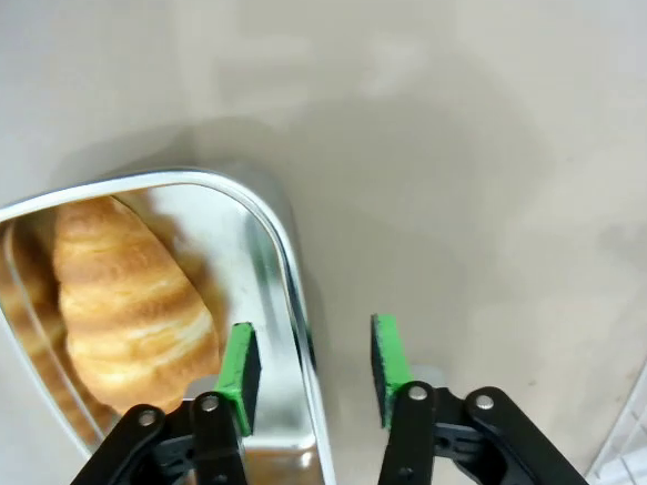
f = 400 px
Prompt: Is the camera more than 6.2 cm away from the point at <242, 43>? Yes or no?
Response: Yes.

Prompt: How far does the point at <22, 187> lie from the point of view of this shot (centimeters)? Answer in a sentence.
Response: The distance between the lens and the point at <22, 187> is 17.1 cm.

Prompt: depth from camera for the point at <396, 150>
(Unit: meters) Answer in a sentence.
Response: The distance from the camera to the point at <396, 150> is 0.148 m.

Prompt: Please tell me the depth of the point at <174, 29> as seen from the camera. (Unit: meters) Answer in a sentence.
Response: The point at <174, 29> sits 0.137 m from the camera.

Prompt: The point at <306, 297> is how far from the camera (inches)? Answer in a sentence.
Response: The camera sees the point at <306, 297> at a depth of 6.9 in.

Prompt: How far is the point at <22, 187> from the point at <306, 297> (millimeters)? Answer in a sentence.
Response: Between the point at <22, 187> and the point at <306, 297>, the distance is 163 mm.

